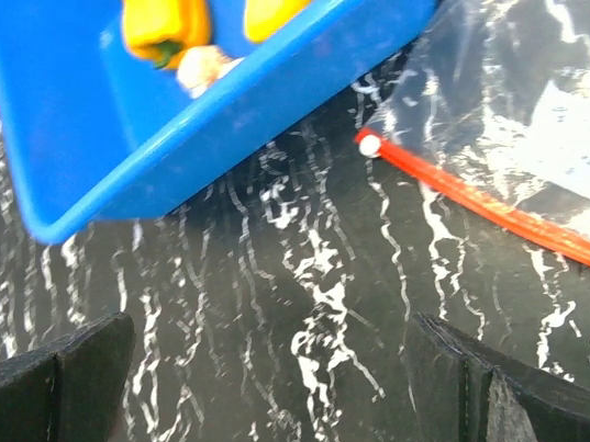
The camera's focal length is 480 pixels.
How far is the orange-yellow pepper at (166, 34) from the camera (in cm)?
43.6
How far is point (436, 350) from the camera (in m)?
0.117
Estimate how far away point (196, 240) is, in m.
0.474
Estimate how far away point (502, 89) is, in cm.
32.4
